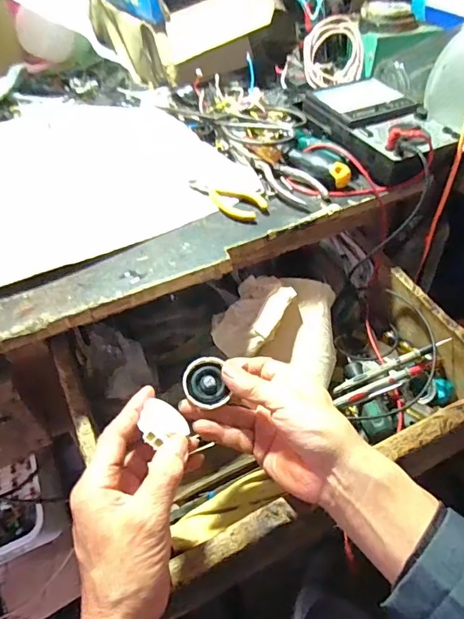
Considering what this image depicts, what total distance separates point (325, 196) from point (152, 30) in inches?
14.00

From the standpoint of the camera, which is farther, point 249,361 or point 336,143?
point 336,143

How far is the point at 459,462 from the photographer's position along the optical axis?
2.769 feet

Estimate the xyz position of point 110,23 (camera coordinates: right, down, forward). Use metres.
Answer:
(-0.193, -0.453, 0.710)

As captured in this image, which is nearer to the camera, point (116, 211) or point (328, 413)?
point (328, 413)

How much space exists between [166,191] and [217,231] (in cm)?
9.6

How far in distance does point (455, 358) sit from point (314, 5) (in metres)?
0.51

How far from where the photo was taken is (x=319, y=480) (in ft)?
1.10

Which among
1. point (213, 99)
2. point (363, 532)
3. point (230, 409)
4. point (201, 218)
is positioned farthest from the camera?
point (213, 99)

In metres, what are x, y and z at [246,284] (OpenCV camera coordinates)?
(0.017, -0.029, 0.520)

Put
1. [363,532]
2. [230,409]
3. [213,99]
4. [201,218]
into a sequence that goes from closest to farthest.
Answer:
[363,532], [230,409], [201,218], [213,99]

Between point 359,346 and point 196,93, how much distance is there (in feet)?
1.31

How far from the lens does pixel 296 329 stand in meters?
0.49

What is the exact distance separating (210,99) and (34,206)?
27.6 centimetres

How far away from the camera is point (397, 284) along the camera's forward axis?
0.52 m

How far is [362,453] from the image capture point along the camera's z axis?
1.082 feet

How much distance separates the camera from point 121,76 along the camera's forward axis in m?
0.70

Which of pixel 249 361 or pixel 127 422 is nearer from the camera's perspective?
pixel 127 422

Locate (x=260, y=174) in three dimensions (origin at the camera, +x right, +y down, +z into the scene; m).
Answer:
(0.033, -0.154, 0.515)

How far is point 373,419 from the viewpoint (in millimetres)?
468

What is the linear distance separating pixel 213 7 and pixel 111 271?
0.44 metres

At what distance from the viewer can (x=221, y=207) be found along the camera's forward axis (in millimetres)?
482

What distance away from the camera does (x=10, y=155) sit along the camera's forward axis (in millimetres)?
563
